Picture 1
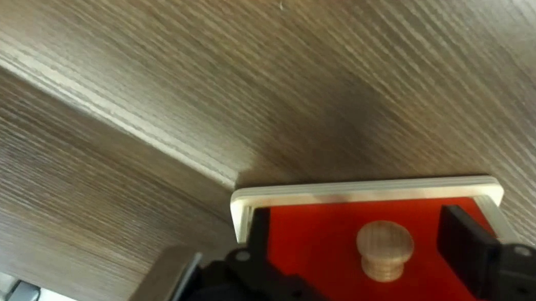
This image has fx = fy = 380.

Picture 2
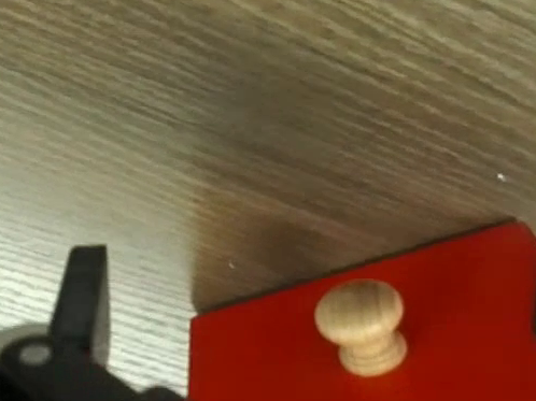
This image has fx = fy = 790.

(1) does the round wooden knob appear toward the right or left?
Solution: Right.
